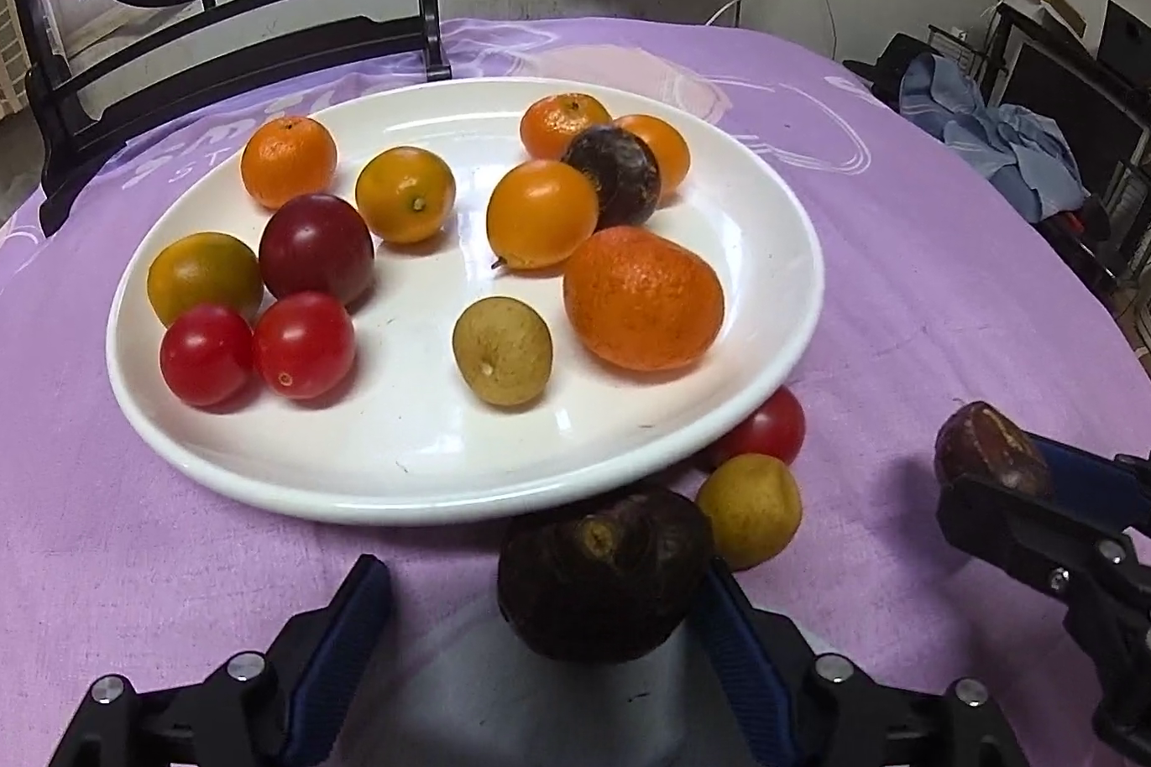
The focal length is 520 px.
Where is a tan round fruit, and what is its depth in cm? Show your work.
Pixel: (503, 352)
Edge pixels: (495, 296), (512, 411)
Apparent span = √((512 − 495)² + (411 − 296)²) = 116 px
Actual span ≈ 3.0 cm
Distance = focal length × actual span / apparent span = 520 × 3.0 / 116 = 13.4 cm
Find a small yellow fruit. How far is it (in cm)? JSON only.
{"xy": [750, 509], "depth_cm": 10.8}
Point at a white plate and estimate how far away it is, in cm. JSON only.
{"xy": [413, 470], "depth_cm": 12.5}
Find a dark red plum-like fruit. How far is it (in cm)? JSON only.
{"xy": [316, 247], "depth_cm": 13.7}
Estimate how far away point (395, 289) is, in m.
0.168
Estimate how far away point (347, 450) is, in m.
0.130
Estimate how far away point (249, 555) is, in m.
0.120
